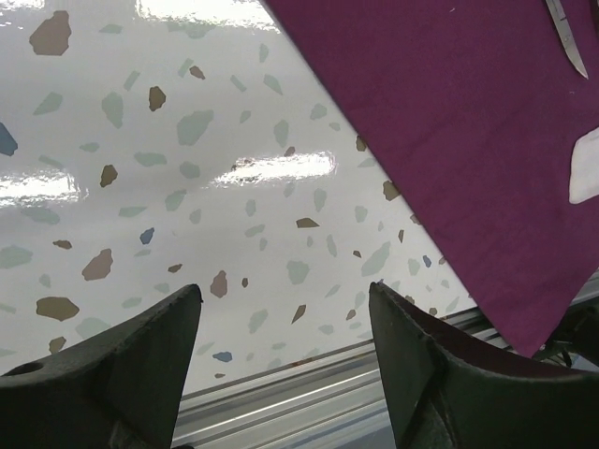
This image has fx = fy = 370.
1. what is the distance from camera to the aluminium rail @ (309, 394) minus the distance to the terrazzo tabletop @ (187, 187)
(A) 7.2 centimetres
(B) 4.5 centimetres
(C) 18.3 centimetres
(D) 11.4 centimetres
D
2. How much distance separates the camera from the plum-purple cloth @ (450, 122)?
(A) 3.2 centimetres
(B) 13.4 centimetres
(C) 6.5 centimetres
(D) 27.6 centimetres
D
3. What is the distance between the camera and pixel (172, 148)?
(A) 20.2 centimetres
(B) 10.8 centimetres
A
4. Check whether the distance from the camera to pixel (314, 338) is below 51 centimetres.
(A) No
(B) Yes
B
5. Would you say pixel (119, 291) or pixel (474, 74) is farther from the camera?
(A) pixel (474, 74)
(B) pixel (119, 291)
A
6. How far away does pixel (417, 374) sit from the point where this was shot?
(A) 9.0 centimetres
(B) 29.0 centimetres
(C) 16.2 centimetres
A
